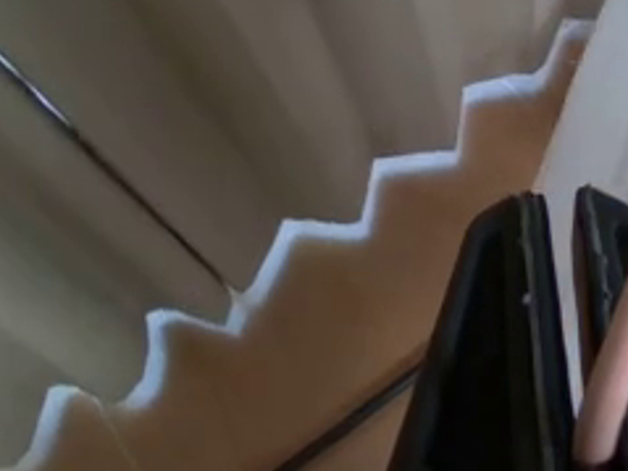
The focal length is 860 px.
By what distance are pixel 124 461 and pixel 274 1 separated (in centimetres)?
73.4

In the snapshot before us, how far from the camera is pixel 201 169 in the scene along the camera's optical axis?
1.107m

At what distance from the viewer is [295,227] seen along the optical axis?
1.426m

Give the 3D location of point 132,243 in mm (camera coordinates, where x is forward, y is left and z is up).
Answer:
(1117, 214, -11)

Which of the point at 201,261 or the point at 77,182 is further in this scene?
the point at 201,261

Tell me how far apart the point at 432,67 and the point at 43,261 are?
0.575 m

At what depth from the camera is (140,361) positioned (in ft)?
4.478

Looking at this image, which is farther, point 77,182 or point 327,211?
point 327,211

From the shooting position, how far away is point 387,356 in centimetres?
128.3

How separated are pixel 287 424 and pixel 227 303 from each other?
0.209 meters

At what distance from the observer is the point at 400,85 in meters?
1.225

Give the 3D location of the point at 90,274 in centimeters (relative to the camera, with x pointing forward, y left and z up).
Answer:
(118.1, 27.8, -5.2)

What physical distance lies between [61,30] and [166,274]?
0.444 m

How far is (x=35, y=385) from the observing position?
127.1cm

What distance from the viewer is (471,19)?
47.41 inches

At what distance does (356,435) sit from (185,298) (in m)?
0.313

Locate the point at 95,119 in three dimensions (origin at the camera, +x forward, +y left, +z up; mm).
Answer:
(935, 214, 116)

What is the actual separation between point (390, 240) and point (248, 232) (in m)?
0.232

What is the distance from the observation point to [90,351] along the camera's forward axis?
1.282 metres

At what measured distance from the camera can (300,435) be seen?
4.161ft
